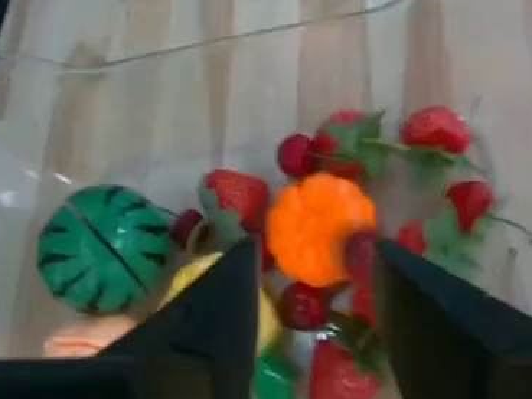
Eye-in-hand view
Prompt: From the camera's view, the tiny red cherry @ 302,303 is on which side of the strawberry @ 433,128: left or right?
Response: left

Prompt: If a robot asked for the leftmost of the strawberry @ 433,128 and the tiny red cherry @ 302,303 picked the strawberry @ 433,128, did it make a mistake?
Response: yes

